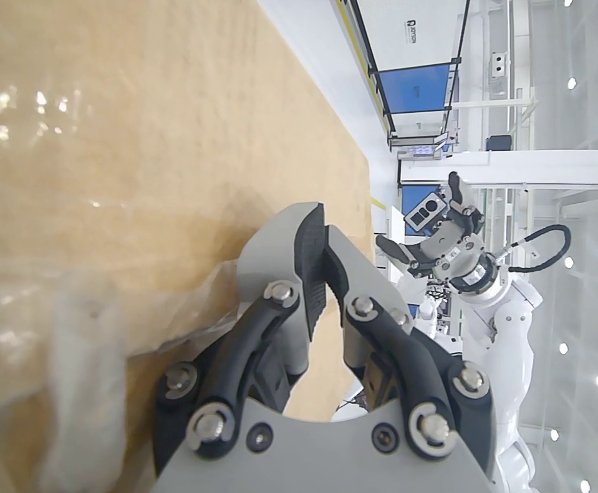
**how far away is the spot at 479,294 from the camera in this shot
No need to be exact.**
40 centimeters.

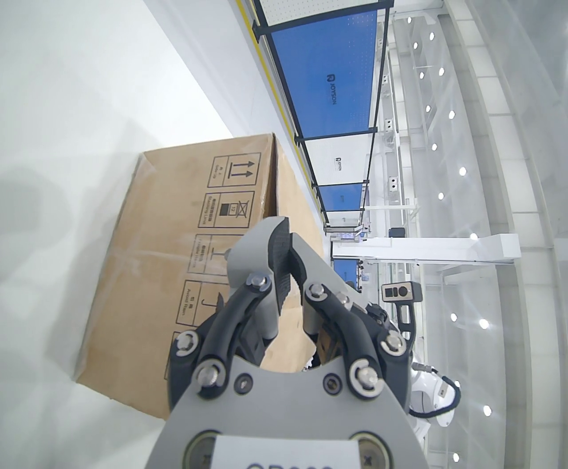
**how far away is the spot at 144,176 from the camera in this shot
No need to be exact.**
22 centimeters.

